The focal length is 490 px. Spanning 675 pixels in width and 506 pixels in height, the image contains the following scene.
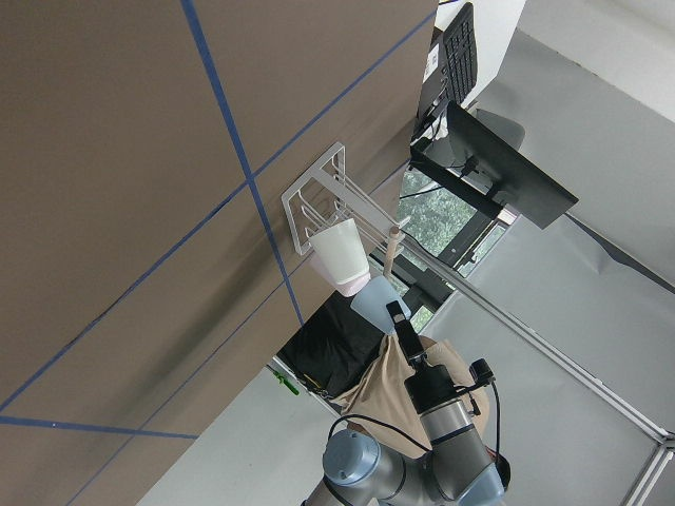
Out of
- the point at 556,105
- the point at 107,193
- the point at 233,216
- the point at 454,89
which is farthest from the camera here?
the point at 556,105

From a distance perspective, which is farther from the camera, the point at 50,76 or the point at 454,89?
the point at 454,89

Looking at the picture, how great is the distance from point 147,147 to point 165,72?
75mm

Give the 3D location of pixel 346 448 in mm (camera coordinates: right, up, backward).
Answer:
(12, -269, -685)

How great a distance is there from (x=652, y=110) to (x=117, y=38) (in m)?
2.264

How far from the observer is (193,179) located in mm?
541

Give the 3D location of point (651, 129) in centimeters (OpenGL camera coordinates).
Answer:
(134.5, 54.5, -209.8)

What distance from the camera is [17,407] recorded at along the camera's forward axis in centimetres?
55.3

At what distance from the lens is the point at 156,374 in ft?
2.633

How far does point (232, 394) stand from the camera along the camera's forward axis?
4.087 feet

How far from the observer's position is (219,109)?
499mm

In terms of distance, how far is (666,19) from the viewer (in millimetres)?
2119

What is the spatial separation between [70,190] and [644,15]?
100.74 inches

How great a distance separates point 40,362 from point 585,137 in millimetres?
2501

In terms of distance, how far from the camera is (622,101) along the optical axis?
2.100 metres

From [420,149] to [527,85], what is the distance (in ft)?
4.228

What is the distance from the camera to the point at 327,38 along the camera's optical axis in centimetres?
57.0

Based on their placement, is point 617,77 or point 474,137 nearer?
point 474,137

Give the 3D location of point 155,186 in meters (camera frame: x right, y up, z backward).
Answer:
(-0.185, 0.071, -0.498)

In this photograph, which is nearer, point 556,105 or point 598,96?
point 598,96

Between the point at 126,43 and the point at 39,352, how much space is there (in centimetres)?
34.4

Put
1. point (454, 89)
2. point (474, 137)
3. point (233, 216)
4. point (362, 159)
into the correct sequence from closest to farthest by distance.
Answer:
point (233, 216)
point (362, 159)
point (474, 137)
point (454, 89)

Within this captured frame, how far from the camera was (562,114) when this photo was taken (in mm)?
2379
